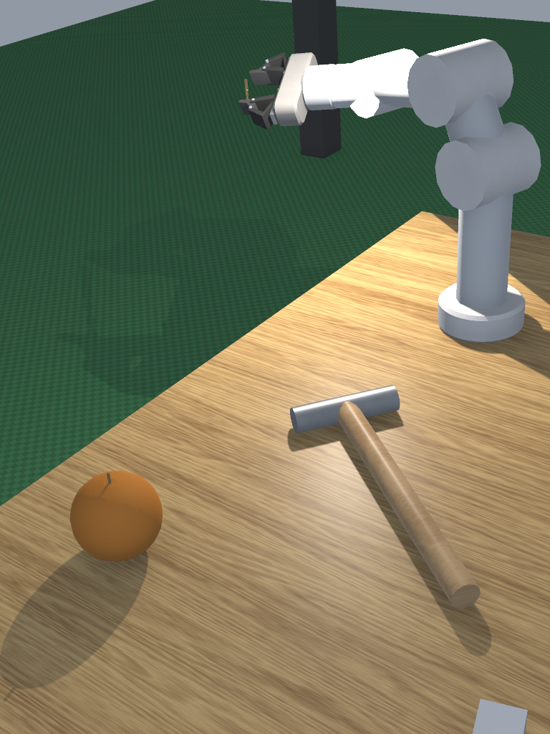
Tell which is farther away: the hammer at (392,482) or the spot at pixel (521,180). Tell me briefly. The spot at pixel (521,180) is more distant.
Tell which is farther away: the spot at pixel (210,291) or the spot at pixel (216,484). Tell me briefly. The spot at pixel (210,291) is more distant.
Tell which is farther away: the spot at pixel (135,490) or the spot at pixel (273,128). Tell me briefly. The spot at pixel (273,128) is more distant.
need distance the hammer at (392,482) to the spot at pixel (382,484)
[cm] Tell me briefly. The distance is about 1.1 centimeters.
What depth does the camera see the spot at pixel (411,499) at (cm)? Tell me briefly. About 83.5 centimeters from the camera.
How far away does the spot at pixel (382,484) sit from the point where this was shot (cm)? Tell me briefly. 86.7 centimeters from the camera.
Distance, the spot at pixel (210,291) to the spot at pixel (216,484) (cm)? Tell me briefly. 175.5 centimeters
